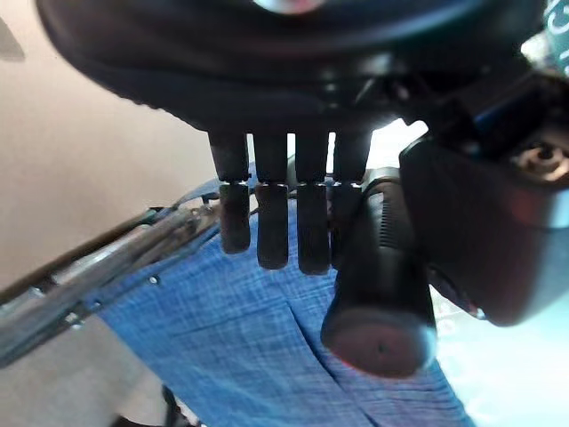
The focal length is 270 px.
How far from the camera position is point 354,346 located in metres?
0.07

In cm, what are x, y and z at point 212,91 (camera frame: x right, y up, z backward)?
(-1.9, 3.0, -6.1)

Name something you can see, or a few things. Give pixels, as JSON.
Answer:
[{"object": "black ribbed push handle", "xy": [380, 294]}]

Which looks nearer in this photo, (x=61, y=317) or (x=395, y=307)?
(x=395, y=307)

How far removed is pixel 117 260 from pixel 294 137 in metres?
0.28

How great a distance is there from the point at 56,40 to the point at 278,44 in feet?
0.14

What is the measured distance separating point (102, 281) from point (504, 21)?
0.37 meters

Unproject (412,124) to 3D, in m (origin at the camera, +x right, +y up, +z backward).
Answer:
(0.027, 0.023, -0.063)

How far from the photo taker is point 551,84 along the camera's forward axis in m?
0.04

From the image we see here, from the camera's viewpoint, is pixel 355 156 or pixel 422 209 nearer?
pixel 422 209

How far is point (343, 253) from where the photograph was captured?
0.10 meters

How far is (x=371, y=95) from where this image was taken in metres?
0.06

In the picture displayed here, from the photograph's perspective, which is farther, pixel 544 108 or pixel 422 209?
pixel 422 209

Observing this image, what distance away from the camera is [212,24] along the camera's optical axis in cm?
4.5

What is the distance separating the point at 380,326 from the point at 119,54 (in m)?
0.08

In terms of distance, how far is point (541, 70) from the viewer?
0.151ft

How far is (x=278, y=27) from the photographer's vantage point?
4.5 centimetres

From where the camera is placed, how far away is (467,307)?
0.07m
